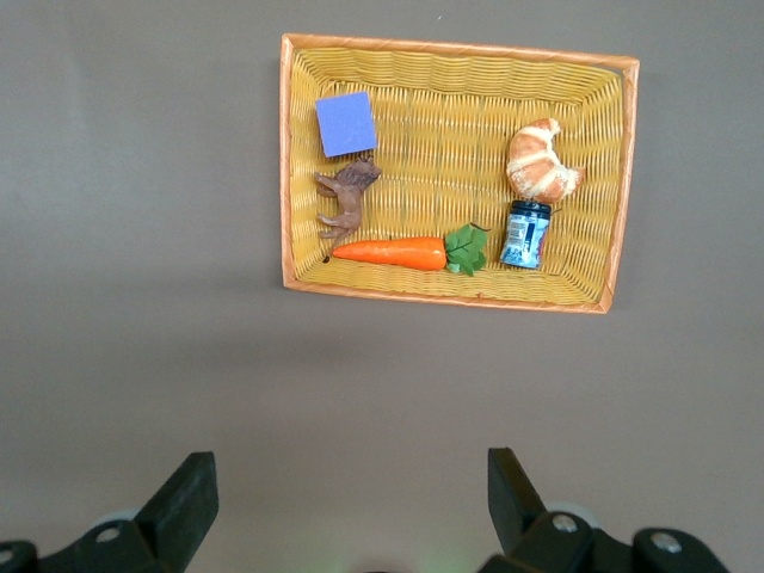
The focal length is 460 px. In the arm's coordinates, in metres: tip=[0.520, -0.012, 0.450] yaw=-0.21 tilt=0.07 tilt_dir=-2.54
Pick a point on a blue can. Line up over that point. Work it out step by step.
Blue can: pixel (529, 215)
Where the gripper would land: (388, 282)
Gap right in the picture ≈ 0.168 m
Gap up in the picture ≈ 0.078 m
Picture right, in the arm's axes = (cos(yaw), sin(yaw)) = (cos(-0.21), sin(-0.21)) = (0.978, -0.208)
Picture up, in the arm's axes = (-sin(yaw), cos(yaw)) = (0.208, 0.978)
Move = gap right * picture right + gap up * picture up = 0.168 * (0.978, -0.208) + 0.078 * (0.208, 0.978) = (0.181, 0.041) m
Target = tip + move = (0.520, -0.012) + (0.181, 0.041) = (0.701, 0.029) m
Distance to move = sqrt(0.181^2 + 0.041^2) = 0.186 m
Lined up to begin with (within 0.02 m)? 0.186 >= 0.02, so no
